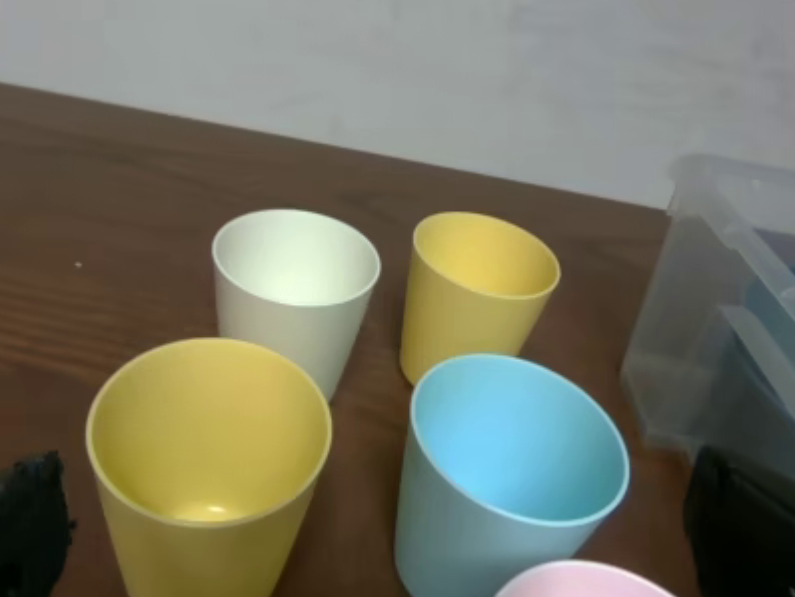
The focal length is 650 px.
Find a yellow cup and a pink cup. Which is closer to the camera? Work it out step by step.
Yellow cup: pixel (486, 268), depth ≈ 35.8 cm
Pink cup: pixel (562, 580), depth ≈ 20.1 cm
Comparison: 20.1 < 35.8
Closer: pink cup
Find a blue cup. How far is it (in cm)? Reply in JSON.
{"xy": [516, 462], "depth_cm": 27.1}
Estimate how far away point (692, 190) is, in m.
0.31
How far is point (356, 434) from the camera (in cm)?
32.2
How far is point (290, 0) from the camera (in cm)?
53.4
